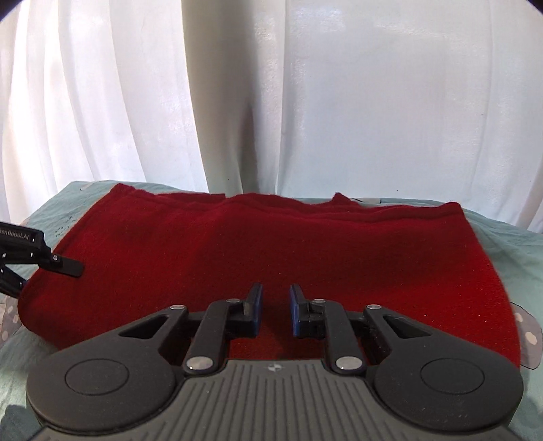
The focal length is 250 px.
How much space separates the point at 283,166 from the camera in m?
0.39

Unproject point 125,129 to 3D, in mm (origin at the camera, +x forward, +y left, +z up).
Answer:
(430, 315, 203)

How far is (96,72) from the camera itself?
1.103 feet

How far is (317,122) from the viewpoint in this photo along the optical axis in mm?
332

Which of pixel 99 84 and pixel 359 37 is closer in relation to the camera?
pixel 359 37

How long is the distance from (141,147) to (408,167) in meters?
0.50

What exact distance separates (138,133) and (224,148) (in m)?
0.21

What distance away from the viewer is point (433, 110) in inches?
10.51

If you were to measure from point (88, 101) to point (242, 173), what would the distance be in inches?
15.73

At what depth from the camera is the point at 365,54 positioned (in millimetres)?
253

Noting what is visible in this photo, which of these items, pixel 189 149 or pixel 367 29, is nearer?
pixel 367 29

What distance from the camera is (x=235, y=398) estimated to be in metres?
0.04

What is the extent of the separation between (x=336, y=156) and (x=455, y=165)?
0.611ft

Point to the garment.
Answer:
(272, 244)

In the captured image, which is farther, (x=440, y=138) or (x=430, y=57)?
(x=440, y=138)

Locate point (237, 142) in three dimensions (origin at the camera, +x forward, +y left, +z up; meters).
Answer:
(0.391, 0.064, 0.136)

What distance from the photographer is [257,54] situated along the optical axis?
293 millimetres

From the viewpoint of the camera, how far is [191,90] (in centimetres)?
33.8
